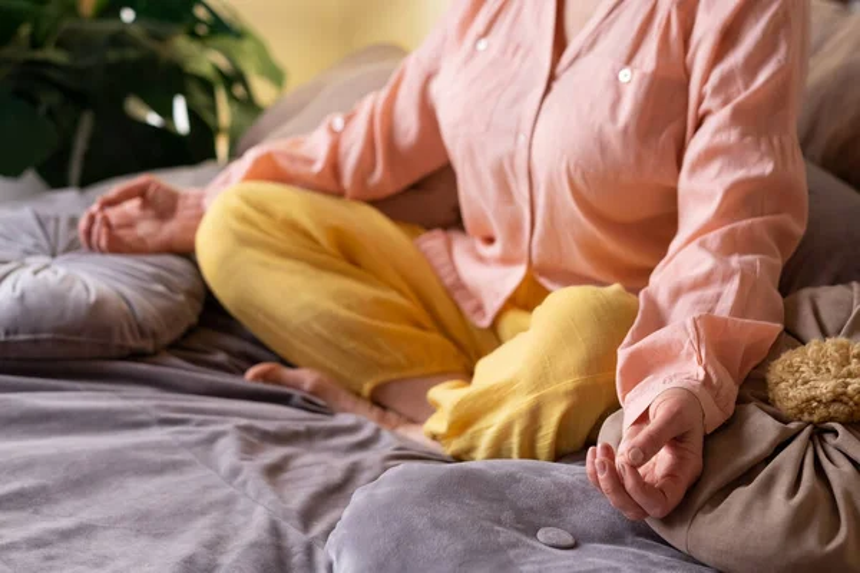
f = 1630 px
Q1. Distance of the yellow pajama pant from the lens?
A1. 2.34 m

